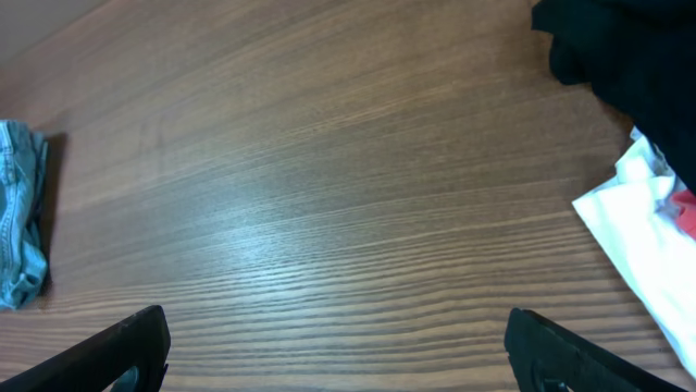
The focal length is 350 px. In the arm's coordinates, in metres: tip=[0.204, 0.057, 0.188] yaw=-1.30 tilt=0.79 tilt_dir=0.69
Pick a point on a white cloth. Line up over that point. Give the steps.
White cloth: at (642, 235)
Spot straight below the gripper: (442, 306)
Gap right in the image ≈ 0.130 m
Gap up in the image ≈ 0.045 m
Image right, in the arm's axes = (cos(yaw), sin(yaw)) = (cos(-1.30), sin(-1.30)) = (0.267, -0.964)
Image up, in the arm's axes = (-sin(yaw), cos(yaw)) = (0.964, 0.267)
Move = gap right × image right + gap up × image up = 0.130 × (0.267, -0.964) + 0.045 × (0.964, 0.267) = (0.078, -0.113) m
New position = tip + move = (0.204, 0.057) + (0.078, -0.113) = (0.282, -0.056) m
Distance to move = √(0.078² + (-0.113)²) = 0.137 m
Lined up to begin with (within 0.02 m)? 0.137 ≥ 0.02, so no
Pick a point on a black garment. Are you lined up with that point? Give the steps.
Black garment: at (630, 54)
Spot straight below the gripper: (442, 306)
Gap right in the image ≈ 0.141 m
Gap up in the image ≈ 0.168 m
Image right, in the arm's axes = (cos(yaw), sin(yaw)) = (cos(-1.30), sin(-1.30)) = (0.267, -0.964)
Image up, in the arm's axes = (-sin(yaw), cos(yaw)) = (0.964, 0.267)
Move = gap right × image right + gap up × image up = 0.141 × (0.267, -0.964) + 0.168 × (0.964, 0.267) = (0.200, -0.091) m
New position = tip + move = (0.204, 0.057) + (0.200, -0.091) = (0.404, -0.034) m
Distance to move = √(0.200² + (-0.091)²) = 0.220 m
Lined up (within 0.02 m)? 0.220 ≥ 0.02, so no
